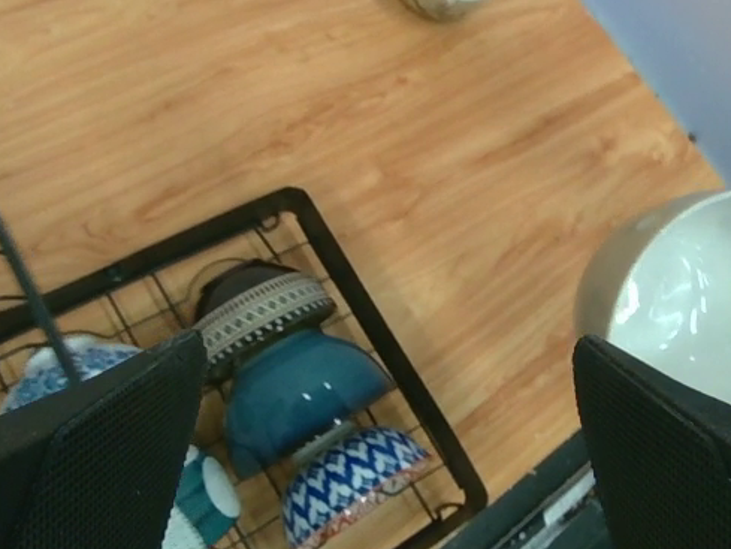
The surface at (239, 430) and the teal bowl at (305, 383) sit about 53 mm from each other.
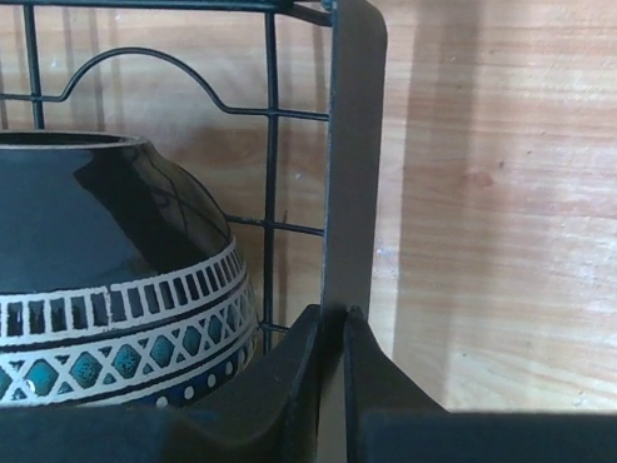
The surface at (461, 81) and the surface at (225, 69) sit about 83 mm from each other.
